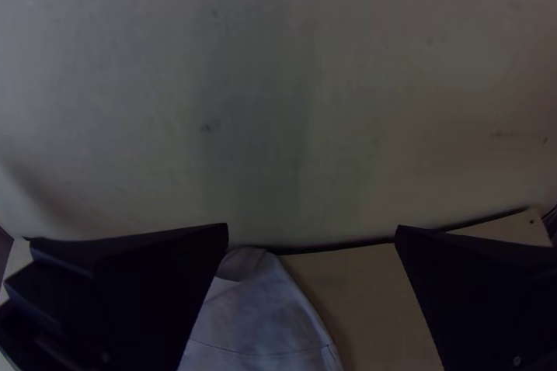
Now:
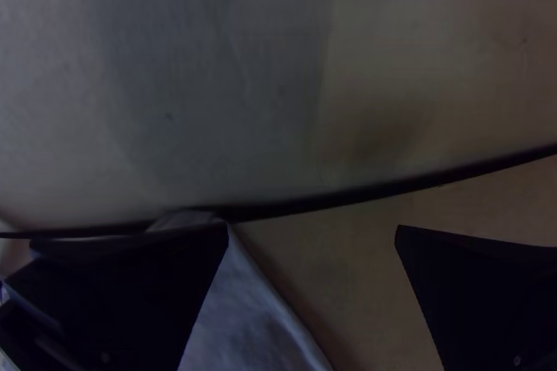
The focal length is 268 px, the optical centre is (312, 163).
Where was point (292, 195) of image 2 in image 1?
[314, 242]
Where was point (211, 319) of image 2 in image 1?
[263, 306]
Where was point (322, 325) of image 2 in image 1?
[325, 309]
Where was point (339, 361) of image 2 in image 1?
[333, 329]
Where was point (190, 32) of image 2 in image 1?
[287, 173]
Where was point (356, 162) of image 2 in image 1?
[349, 227]
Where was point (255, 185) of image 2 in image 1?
[296, 235]
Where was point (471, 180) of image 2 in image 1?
hidden
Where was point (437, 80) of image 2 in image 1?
[385, 192]
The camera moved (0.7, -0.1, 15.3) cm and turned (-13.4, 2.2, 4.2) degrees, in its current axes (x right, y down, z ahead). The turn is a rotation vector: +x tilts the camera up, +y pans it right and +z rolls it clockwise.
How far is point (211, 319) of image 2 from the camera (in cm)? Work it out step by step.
In image 1: (263, 306)
Lens distortion: too large to triangulate
Depth ≈ 13.9 cm
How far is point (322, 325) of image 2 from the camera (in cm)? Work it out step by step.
In image 1: (325, 309)
Lens distortion: too large to triangulate
Depth ≈ 13.2 cm
